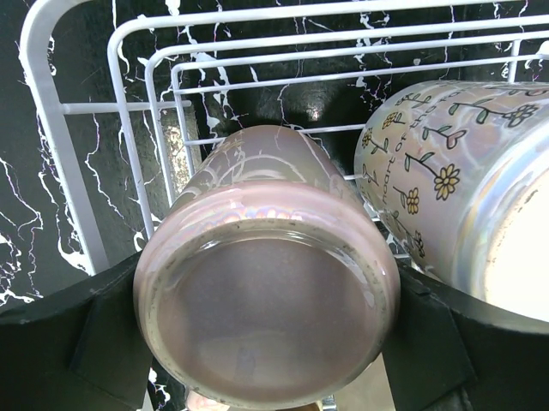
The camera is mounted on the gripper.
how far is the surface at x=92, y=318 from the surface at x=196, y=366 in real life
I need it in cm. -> About 4.0 centimeters, straight-line.
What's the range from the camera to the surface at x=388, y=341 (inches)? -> 4.5 inches.
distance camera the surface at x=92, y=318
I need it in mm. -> 77 millimeters.
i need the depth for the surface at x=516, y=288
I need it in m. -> The surface at x=516, y=288 sits about 0.096 meters away.
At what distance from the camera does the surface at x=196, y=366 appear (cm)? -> Depth: 10.4 centimeters.
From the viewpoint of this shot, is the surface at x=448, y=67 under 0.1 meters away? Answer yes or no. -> no
